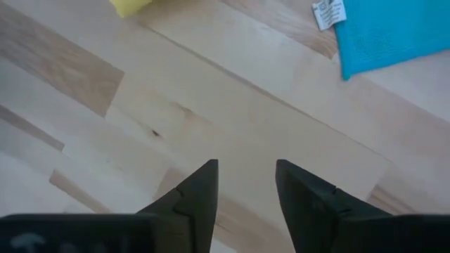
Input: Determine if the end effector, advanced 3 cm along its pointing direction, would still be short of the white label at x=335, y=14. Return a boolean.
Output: True
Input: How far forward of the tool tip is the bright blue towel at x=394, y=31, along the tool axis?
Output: 8 cm
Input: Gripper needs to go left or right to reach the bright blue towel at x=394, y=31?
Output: Right
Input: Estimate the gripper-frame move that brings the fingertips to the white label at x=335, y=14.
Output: Right by 7 cm, up by 7 cm, forward by 8 cm
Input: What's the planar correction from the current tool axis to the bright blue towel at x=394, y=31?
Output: Right by 11 cm, up by 6 cm
